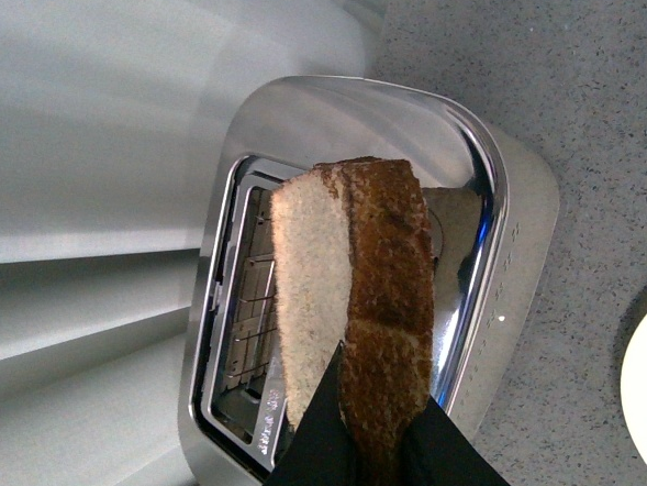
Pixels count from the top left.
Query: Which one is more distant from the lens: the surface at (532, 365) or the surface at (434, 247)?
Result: the surface at (532, 365)
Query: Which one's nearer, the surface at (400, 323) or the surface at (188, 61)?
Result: the surface at (400, 323)
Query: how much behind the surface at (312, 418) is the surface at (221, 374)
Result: about 18 cm
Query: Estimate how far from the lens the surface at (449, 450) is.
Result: about 7 cm
